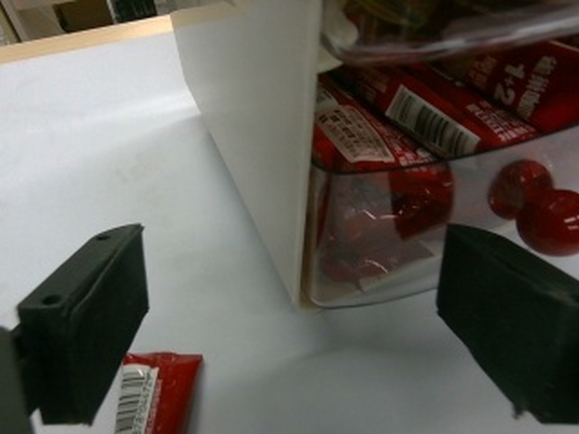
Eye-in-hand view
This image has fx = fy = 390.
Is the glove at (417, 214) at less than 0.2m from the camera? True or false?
Not found.
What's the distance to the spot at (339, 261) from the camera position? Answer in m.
0.112m.
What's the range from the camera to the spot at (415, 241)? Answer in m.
0.114m.
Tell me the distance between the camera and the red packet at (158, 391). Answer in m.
0.118m.
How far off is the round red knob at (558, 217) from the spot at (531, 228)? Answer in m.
0.006m.
